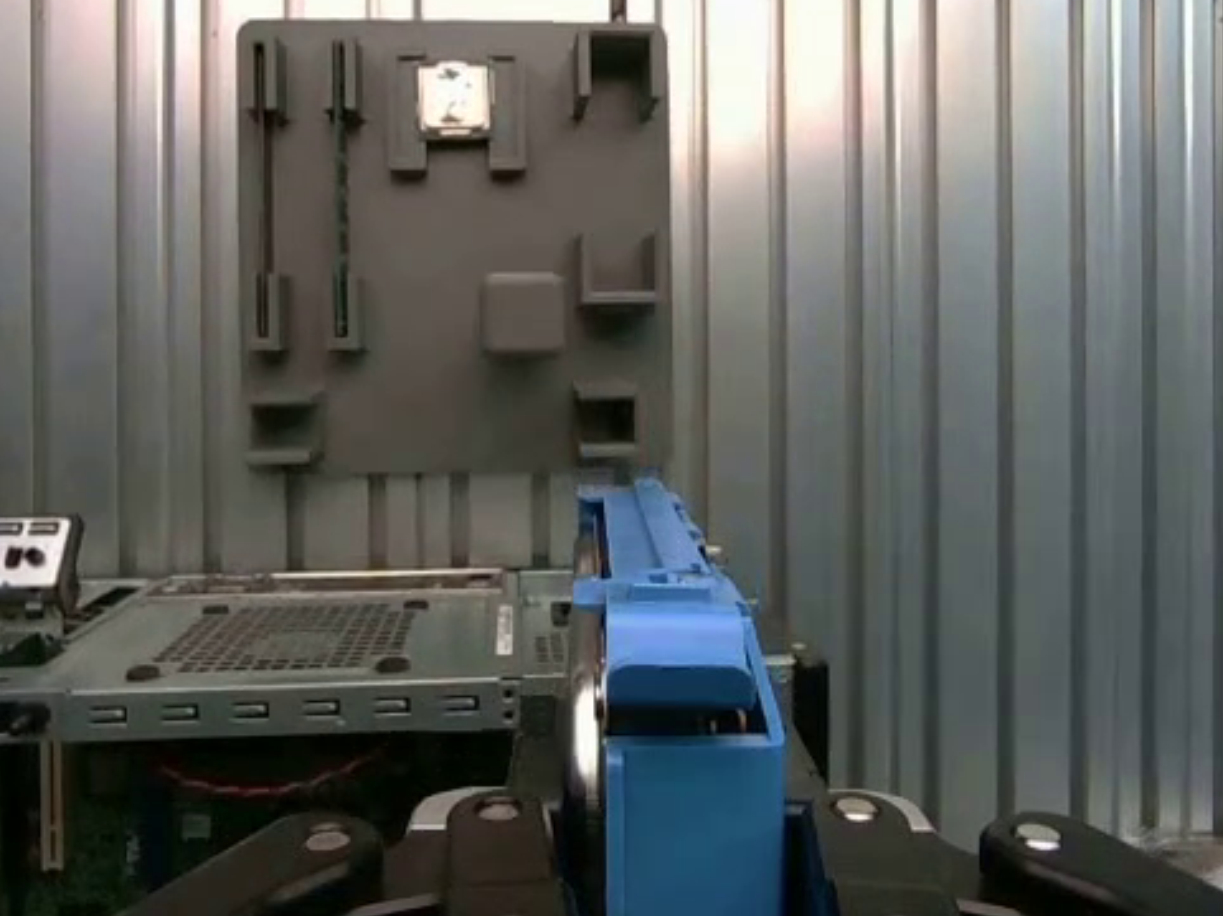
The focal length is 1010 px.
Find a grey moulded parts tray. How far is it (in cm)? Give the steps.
Location: (455, 183)
Edge pixels: (452, 24), (456, 471)
Apparent size = √((456 - 452)² + (471 - 24)²) = 447 px
Real size ≈ 21.5 cm
Distance from the camera = focal length · real size / apparent size = 1010 · 21.5 / 447 = 48.6 cm
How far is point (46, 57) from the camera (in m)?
0.478
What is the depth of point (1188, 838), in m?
0.521
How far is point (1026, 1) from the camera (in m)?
0.517
